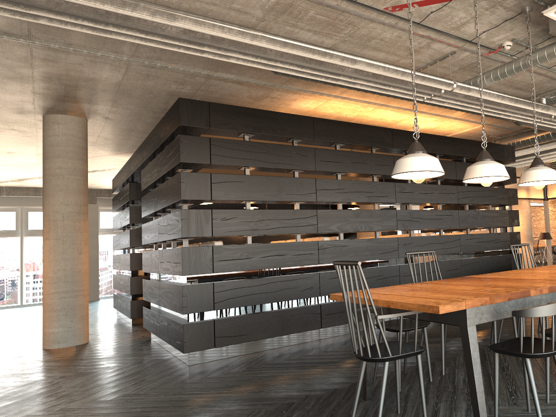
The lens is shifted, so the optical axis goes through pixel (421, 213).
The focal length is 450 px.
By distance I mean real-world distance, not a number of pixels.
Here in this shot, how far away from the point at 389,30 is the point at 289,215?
240cm

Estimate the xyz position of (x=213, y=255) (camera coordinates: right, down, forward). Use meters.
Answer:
(-2.18, 0.45, 4.75)

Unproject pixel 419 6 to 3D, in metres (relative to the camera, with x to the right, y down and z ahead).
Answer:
(-0.02, -1.74, 3.81)

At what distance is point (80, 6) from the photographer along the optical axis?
2.89 metres

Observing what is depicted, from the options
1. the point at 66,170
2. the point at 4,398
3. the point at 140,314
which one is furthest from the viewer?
the point at 140,314

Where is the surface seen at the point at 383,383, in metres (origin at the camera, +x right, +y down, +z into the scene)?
(-0.21, 0.98, 2.59)

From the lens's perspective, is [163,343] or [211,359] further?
[163,343]

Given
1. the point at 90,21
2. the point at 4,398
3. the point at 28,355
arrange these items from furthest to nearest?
the point at 28,355, the point at 4,398, the point at 90,21

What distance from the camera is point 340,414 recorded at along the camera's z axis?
3.02 m

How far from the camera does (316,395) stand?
11.3 feet

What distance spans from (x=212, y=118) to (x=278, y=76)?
2.86ft

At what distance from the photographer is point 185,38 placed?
332cm

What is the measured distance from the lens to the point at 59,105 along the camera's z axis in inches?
226

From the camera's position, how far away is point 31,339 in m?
6.73

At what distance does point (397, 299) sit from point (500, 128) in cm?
619

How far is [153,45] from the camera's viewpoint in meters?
3.44

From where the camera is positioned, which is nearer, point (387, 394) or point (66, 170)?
point (387, 394)

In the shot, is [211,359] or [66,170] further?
[66,170]

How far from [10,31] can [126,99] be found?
181cm

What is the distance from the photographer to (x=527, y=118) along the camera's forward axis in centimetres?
619

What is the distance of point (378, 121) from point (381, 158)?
4.25 ft

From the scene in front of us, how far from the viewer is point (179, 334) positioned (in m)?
4.65

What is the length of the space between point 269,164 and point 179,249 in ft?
4.32
